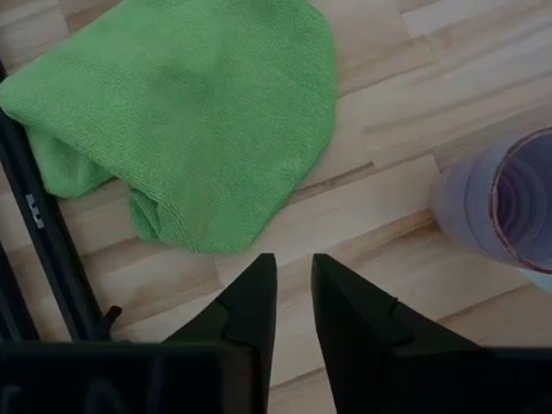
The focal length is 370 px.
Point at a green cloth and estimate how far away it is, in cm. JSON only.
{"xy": [179, 99], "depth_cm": 27.9}
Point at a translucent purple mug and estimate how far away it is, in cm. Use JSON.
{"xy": [531, 196], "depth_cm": 27.6}
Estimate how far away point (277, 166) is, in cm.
30.5
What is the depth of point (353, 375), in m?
0.074
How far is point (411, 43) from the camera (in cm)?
31.6
